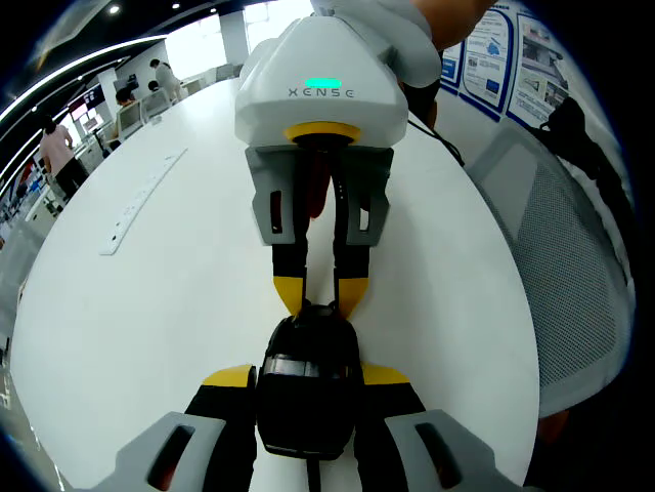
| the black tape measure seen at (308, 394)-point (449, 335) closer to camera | the black tape measure seen at (308, 394) |
